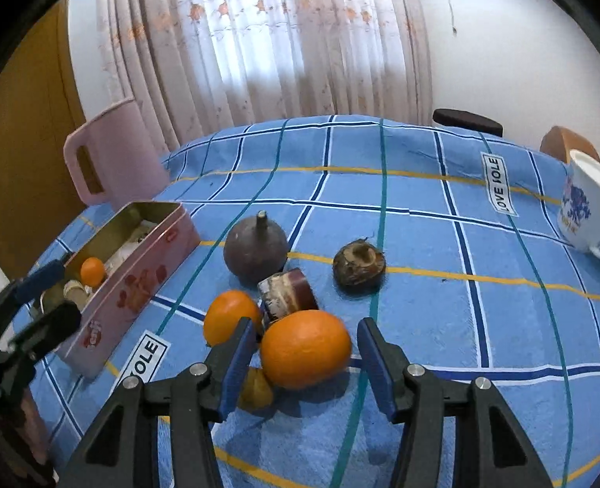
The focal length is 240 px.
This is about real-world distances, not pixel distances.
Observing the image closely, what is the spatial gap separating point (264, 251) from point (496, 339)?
0.554 feet

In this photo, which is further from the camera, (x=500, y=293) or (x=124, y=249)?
(x=124, y=249)

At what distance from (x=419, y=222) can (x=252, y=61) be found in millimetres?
1206

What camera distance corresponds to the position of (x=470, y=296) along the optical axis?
0.442 feet

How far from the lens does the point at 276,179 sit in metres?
0.319

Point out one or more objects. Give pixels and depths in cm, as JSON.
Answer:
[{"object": "purple round fruit", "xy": [257, 251], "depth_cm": 16.3}, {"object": "bigger orange", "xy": [306, 349], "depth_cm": 9.5}, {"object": "brown fruit", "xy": [359, 265], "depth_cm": 15.5}]

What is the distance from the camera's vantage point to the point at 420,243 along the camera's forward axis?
185 millimetres

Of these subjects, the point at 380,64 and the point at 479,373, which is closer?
the point at 479,373

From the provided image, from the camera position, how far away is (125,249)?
10.68 inches

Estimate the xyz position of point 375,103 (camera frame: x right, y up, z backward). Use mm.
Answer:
(536, 1026, -1470)

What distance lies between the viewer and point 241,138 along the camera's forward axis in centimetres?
37.8

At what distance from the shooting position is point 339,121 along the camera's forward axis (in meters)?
0.318

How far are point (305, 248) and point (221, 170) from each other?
0.257 metres

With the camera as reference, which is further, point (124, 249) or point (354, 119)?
point (354, 119)

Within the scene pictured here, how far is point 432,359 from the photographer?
0.112m

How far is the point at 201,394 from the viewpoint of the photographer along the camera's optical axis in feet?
0.205

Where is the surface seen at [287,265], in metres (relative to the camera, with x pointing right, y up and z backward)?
(-0.010, -0.018, -0.192)

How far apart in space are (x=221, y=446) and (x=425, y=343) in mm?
134
